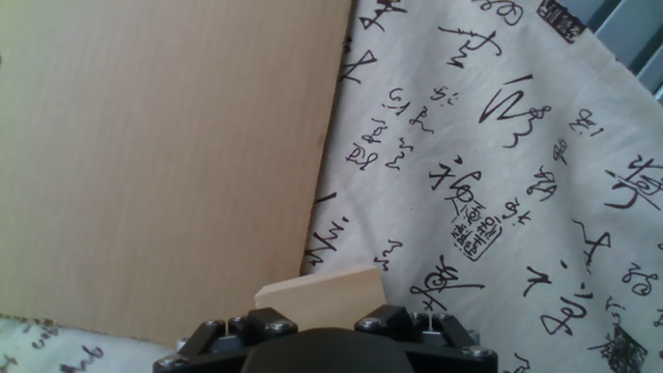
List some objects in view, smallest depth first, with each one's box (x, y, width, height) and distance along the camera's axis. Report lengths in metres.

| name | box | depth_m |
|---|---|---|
| brown cardboard sheet | [0, 0, 350, 345] | 0.298 |
| white calligraphy print cloth | [302, 0, 361, 373] | 0.299 |

